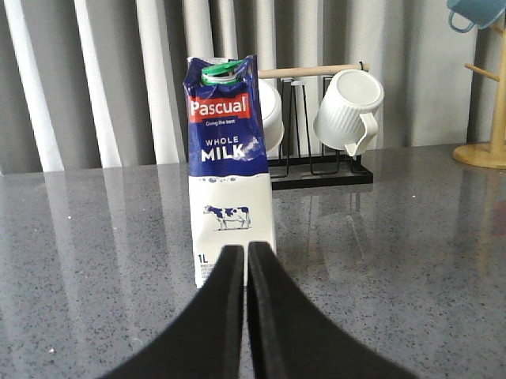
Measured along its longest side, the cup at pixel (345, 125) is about 11.7 cm.
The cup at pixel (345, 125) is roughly 8.3 cm across.
